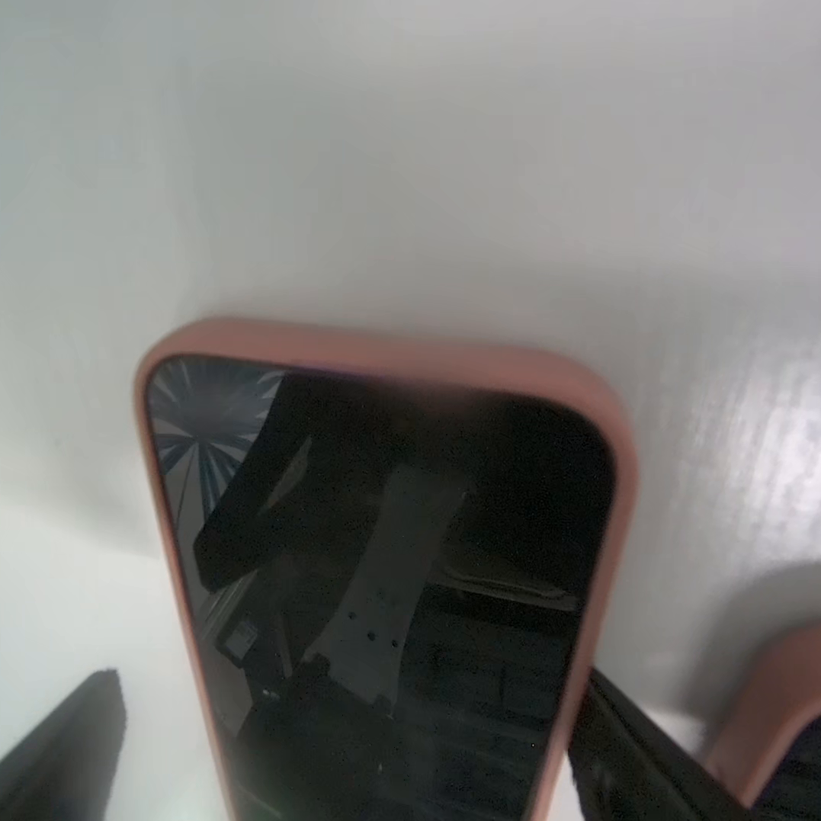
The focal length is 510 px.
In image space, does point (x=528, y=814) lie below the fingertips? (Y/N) Y
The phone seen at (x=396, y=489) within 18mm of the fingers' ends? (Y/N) N
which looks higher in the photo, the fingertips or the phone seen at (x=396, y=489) the phone seen at (x=396, y=489)
